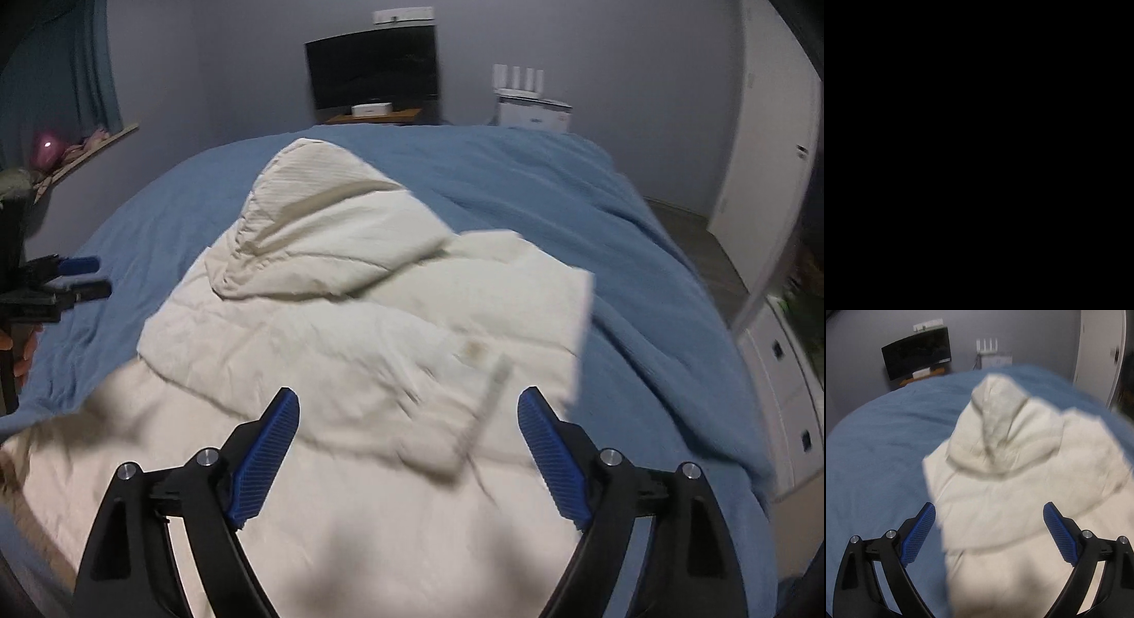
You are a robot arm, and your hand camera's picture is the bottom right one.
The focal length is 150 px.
From the camera's point of view, is the point at (x=1029, y=452) or the point at (x=940, y=370) farther away? Answer: The point at (x=940, y=370)
From the camera, how far is the cream jacket at (x=1013, y=476)? Answer: 26.1cm
What's the spatial distance between the point at (x=902, y=437) and the cream jacket at (x=1013, y=476)? Answer: 37.4cm
How far is the point at (x=1011, y=583) from me, looking through this camera? Answer: 15.4cm
Depth reading at the point at (x=1066, y=438)? Answer: 31.4cm
Of the two, the point at (x=961, y=567) and the point at (x=902, y=437), which one is farther back? Answer: The point at (x=902, y=437)
